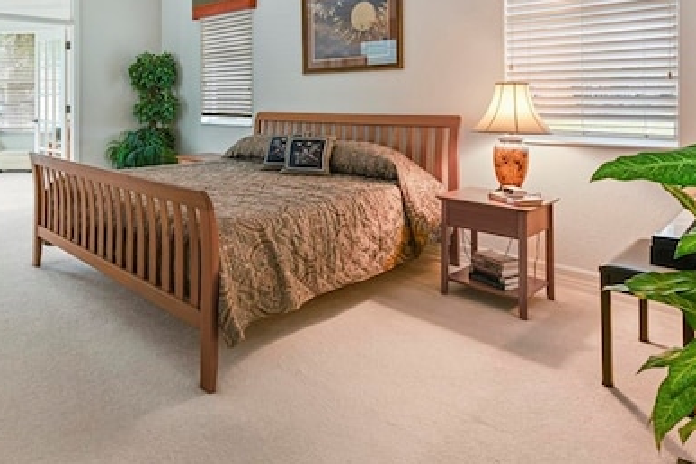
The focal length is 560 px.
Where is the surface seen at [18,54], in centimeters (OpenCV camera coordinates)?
(-555, -299, 863)

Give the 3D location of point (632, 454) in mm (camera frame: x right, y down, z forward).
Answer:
(920, 727, 2096)

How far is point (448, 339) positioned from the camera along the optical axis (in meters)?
2.97

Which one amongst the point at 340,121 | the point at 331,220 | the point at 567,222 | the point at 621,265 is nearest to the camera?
the point at 621,265

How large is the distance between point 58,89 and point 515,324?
286 inches

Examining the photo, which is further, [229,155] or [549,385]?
[229,155]

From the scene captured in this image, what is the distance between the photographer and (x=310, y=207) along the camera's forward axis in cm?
301

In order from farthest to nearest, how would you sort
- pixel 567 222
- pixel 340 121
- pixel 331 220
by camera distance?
1. pixel 340 121
2. pixel 567 222
3. pixel 331 220

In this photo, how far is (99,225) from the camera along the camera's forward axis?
121 inches

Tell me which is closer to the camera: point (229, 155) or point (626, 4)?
point (626, 4)

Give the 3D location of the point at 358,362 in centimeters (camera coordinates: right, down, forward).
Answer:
(3, 59, 265)

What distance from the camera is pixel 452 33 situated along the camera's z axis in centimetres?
406

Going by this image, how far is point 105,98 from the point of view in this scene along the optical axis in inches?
239

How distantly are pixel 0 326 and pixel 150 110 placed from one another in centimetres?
382

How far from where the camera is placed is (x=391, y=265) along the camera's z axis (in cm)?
358

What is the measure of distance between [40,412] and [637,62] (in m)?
3.54

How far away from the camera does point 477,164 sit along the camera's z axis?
411cm

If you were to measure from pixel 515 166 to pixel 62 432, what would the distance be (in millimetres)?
2723

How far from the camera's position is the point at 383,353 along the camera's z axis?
276 centimetres

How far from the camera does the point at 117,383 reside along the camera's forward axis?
2.30 metres

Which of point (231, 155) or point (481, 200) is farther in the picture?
point (231, 155)

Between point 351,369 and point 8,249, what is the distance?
10.7 ft

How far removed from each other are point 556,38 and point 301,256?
7.17 ft
